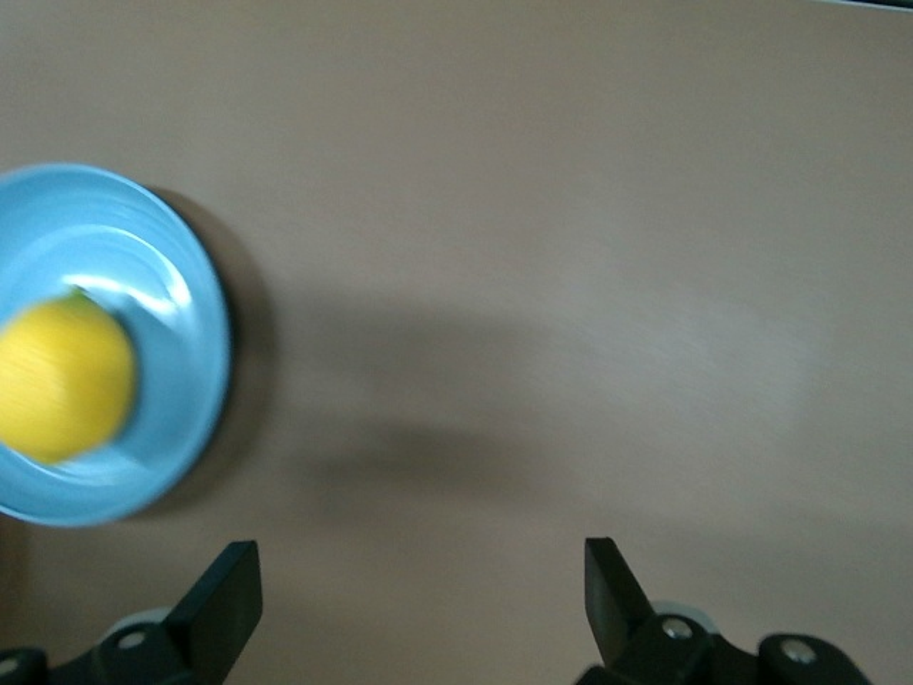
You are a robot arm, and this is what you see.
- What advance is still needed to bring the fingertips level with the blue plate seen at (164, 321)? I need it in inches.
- about 6.3 in
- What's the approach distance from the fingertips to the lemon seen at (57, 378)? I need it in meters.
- about 0.105 m
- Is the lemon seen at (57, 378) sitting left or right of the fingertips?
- left
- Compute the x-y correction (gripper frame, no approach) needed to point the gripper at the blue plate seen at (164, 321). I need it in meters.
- left by 0.157 m, up by 0.055 m
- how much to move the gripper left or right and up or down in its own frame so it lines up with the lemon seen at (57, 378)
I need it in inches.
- left by 7.1 in, up by 1.2 in
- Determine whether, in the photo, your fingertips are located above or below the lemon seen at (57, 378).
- below
